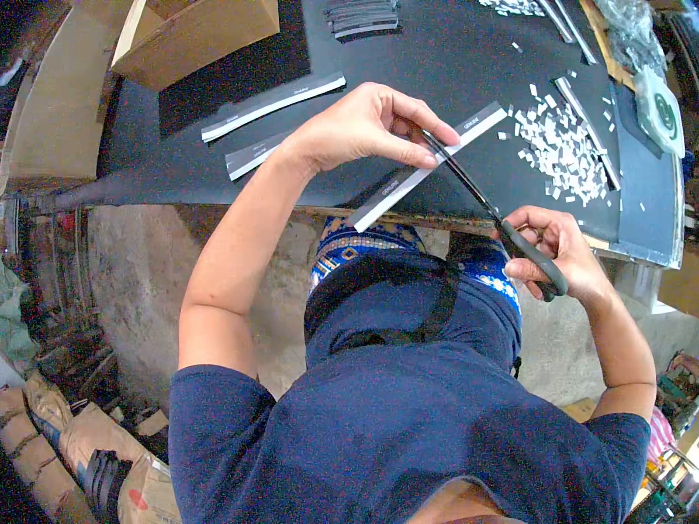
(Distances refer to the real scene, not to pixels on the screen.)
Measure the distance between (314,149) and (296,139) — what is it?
0.69 inches

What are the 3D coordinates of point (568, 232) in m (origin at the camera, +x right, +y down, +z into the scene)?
(0.194, -0.026, 0.179)

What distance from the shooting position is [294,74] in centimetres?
28.6

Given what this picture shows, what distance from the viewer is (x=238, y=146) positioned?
1.004 ft

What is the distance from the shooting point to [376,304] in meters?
0.345

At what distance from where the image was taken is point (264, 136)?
30.3cm

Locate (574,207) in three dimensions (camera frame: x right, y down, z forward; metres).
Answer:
(0.319, -0.078, 0.275)

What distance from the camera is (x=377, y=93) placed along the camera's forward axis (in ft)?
0.609

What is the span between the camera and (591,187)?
26.4 cm

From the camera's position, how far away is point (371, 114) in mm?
189

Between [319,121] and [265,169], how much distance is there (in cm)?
5.9

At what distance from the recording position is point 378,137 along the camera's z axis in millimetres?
192

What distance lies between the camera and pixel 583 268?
162 millimetres

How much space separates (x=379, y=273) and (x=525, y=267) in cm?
21.9

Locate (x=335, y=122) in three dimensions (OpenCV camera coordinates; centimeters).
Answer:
(-1.3, -10.8, 18.8)
